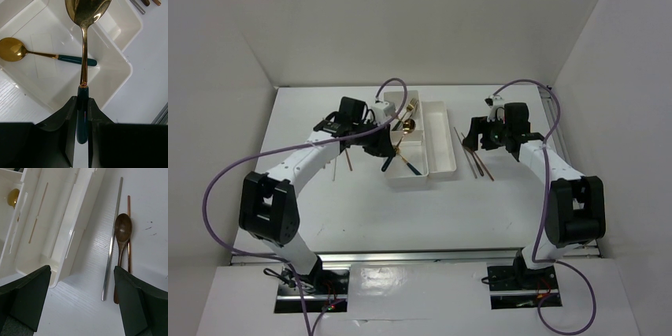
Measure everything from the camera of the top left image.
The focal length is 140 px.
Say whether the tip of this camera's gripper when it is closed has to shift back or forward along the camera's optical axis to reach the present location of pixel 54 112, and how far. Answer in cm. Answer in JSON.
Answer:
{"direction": "forward", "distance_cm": 4.6}

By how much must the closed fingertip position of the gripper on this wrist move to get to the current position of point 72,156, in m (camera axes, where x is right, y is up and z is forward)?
(-0.007, -0.043, -0.035)

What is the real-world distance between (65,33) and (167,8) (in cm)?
29.8

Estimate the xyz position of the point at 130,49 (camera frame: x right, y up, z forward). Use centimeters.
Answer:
(11.5, 8.4, 33.5)

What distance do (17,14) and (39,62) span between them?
0.283 ft

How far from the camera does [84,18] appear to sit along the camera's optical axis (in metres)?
0.11

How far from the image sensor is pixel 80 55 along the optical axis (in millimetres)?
287

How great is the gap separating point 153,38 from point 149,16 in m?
0.06

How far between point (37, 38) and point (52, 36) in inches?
1.13

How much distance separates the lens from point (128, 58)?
0.33 metres

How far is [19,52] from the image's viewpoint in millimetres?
237

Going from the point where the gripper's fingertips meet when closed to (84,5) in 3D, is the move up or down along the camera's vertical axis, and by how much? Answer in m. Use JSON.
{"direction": "up", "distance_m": 0.077}

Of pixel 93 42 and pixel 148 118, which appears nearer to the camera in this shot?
pixel 93 42

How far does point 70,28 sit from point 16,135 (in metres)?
0.27

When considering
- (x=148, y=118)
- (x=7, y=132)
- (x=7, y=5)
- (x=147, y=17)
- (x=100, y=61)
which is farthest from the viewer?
(x=148, y=118)

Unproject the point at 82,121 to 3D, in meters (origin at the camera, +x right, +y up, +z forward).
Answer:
(-0.002, -0.039, 0.143)

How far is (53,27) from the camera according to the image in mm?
263

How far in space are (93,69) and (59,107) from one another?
108 millimetres

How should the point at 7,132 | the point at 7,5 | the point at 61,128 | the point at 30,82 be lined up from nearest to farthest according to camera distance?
1. the point at 7,132
2. the point at 61,128
3. the point at 7,5
4. the point at 30,82

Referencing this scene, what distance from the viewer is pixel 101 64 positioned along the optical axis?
0.971 ft

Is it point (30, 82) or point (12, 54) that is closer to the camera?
point (12, 54)

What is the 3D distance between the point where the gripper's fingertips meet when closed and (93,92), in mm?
121

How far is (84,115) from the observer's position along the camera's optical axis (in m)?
0.14

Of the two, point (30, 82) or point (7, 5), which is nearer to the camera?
point (7, 5)

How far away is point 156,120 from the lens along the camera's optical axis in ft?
1.26

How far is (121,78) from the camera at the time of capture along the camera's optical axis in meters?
0.23

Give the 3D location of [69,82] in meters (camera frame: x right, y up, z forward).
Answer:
(-0.029, 0.003, 0.284)
